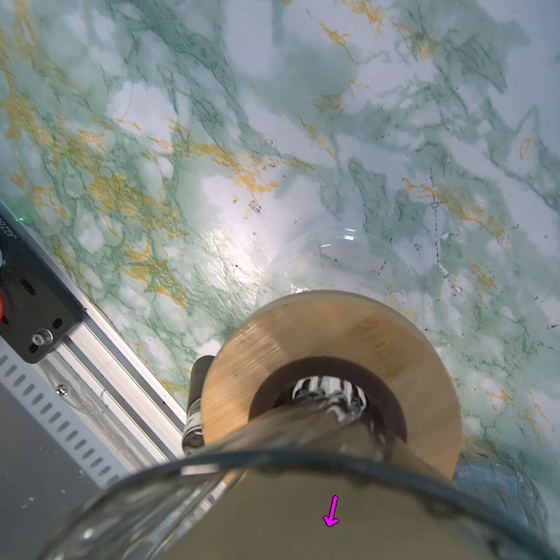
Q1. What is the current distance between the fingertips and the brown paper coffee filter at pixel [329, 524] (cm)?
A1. 3.5 cm.

